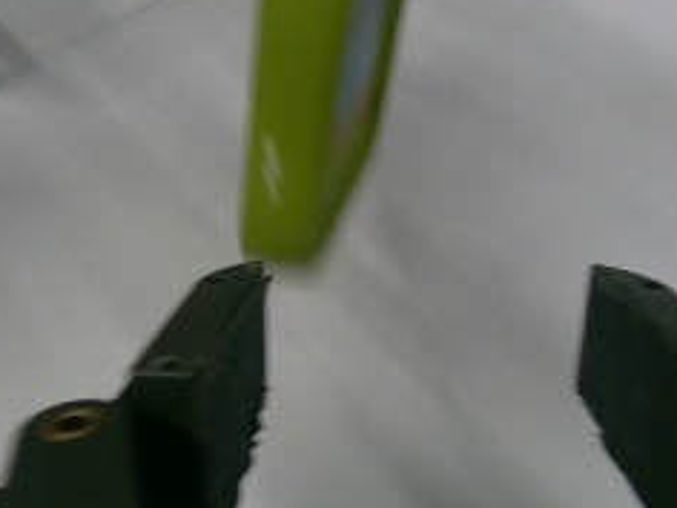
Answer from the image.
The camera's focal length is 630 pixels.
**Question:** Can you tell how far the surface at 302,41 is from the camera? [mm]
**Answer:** 93

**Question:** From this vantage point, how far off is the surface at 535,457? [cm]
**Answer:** 15.1

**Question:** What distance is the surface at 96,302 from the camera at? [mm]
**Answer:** 193

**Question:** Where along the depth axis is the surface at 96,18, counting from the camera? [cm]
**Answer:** 28.2

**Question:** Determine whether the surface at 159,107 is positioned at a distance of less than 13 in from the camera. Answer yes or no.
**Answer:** Yes.

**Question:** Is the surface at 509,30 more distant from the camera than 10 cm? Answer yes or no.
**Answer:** Yes.

